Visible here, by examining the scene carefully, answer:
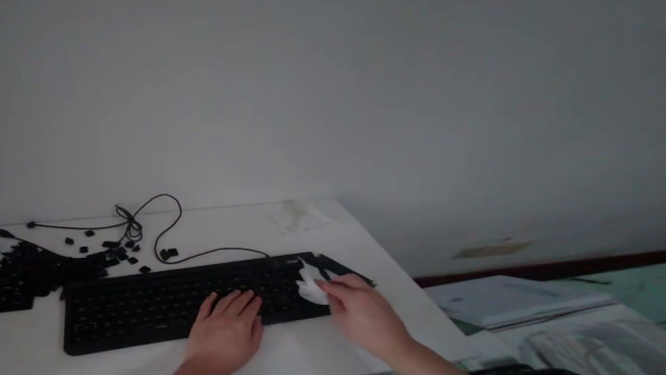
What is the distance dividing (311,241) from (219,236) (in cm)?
17.0

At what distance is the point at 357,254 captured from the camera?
619 mm

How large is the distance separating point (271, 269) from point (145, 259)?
0.718 ft

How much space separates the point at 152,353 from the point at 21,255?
0.330 m

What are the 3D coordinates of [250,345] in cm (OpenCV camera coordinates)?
(-8.7, 25.9, 35.9)

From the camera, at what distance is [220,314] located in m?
0.376

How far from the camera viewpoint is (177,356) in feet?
1.094

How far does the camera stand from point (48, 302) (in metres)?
0.328

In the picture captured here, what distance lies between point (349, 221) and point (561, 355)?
19.72 inches

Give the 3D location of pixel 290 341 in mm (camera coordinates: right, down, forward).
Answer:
(-44, 279, 419)

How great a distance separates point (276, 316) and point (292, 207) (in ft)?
0.994

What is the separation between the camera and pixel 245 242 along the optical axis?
0.564 metres

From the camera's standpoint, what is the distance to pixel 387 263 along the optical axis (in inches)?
24.79

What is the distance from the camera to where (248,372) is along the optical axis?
37.9cm

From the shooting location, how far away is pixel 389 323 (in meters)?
0.401

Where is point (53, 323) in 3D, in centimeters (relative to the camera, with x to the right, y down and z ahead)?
(-36.3, 24.1, 30.3)

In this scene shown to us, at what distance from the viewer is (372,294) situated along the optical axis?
0.423 m
